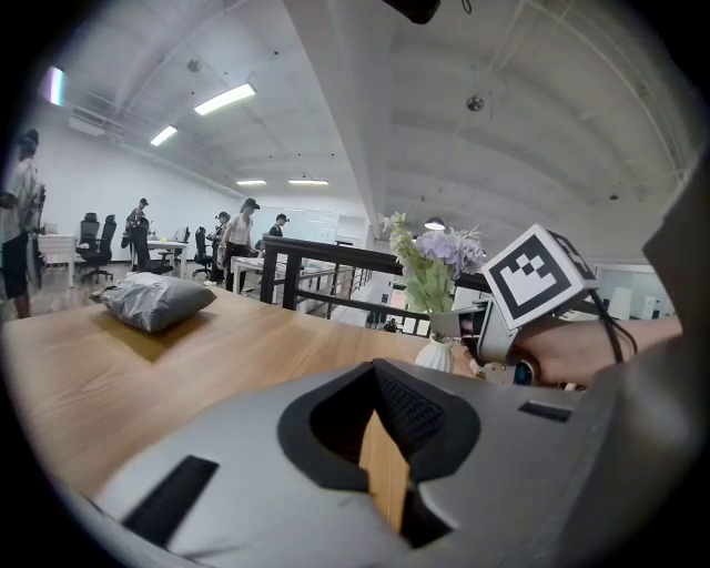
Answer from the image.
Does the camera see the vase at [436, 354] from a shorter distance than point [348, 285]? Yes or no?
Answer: yes
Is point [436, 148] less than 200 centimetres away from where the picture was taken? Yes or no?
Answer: no
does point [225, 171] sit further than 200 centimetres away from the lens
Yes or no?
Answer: yes
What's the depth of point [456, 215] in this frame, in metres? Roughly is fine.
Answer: 5.10 metres
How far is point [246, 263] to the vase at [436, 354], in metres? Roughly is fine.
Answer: 1.86 metres
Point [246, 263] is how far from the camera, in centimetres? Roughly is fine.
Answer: 151 centimetres
